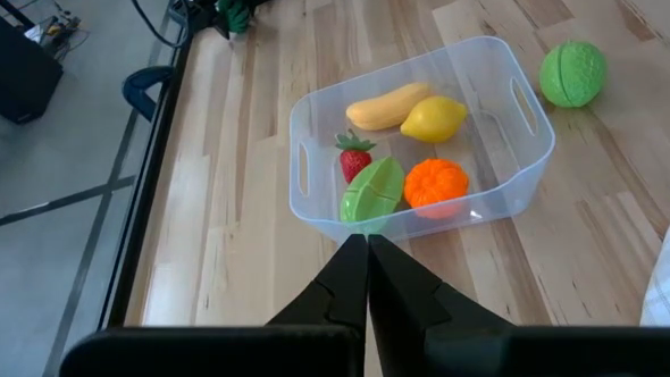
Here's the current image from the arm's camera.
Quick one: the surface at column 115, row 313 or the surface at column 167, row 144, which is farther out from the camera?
The surface at column 167, row 144
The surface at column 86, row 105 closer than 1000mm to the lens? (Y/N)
N
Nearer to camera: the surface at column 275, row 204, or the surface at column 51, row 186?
The surface at column 275, row 204
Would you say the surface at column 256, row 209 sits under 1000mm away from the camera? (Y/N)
Y
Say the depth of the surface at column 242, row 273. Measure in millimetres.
383mm
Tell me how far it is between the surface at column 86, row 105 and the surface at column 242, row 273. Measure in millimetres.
3094mm
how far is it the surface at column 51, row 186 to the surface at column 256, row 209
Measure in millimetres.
2673mm
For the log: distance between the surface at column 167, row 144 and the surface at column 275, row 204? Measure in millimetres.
243mm
